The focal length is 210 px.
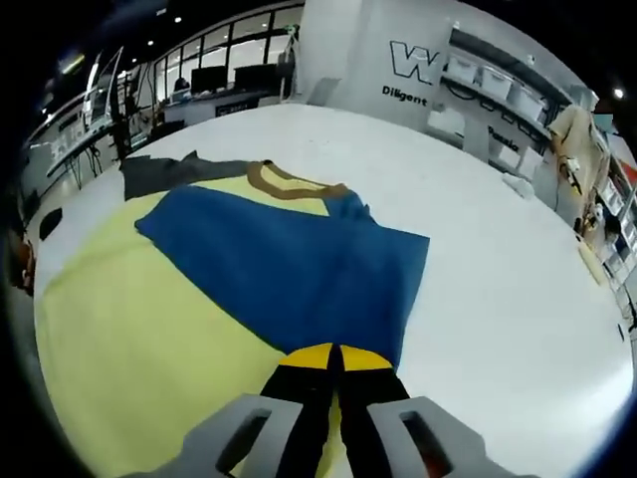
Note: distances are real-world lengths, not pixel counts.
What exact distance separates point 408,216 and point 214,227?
213 millimetres

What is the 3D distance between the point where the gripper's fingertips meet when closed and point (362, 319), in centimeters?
1.4

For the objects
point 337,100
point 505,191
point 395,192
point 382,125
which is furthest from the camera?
point 337,100

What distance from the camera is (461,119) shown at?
1.415 m

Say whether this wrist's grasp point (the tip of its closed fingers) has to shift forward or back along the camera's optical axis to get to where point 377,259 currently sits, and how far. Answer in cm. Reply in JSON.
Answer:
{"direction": "forward", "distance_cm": 3.4}

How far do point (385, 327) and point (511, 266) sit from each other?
225 mm

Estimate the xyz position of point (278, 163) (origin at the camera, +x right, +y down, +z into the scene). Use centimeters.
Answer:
(-7.9, -13.0, 29.6)

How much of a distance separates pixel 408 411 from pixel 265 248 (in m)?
0.148

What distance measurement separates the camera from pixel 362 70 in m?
1.755

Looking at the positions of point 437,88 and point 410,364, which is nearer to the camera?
point 410,364

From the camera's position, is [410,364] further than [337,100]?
No

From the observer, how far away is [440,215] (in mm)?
255

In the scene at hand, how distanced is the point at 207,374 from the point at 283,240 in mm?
118

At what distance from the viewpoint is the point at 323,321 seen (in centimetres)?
12.7

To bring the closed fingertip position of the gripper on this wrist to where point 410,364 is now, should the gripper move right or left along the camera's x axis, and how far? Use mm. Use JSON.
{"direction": "right", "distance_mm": 42}

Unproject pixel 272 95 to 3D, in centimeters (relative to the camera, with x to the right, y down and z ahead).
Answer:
(-67.2, -178.3, 189.0)

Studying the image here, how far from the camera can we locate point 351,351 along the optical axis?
10.0 cm

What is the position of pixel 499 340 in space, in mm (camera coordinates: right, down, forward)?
(152, 82, 130)

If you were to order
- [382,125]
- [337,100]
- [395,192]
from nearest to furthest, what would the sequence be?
[395,192] → [382,125] → [337,100]

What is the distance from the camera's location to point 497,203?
350 mm

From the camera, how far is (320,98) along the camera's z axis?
1687mm

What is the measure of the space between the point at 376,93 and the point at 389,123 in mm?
1770

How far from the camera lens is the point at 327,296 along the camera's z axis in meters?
0.140

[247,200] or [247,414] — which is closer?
[247,414]

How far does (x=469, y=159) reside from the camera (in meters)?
0.594

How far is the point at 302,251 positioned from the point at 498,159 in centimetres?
209.9

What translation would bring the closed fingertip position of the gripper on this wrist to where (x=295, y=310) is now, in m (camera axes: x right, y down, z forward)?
(-0.034, -0.016, 0.003)
